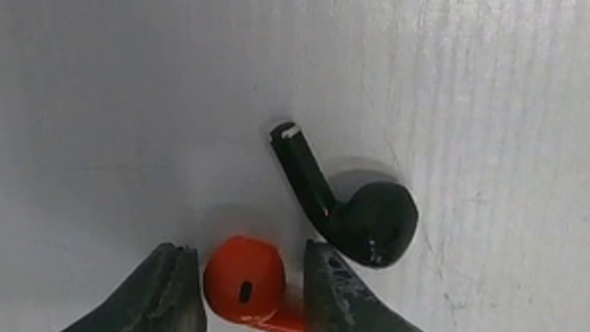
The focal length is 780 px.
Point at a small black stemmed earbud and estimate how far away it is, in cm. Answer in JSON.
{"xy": [371, 226], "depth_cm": 14.0}
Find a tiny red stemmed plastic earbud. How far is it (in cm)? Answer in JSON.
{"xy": [243, 275], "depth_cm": 14.4}
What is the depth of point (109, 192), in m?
0.146
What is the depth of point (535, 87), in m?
0.140
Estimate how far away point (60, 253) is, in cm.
15.1
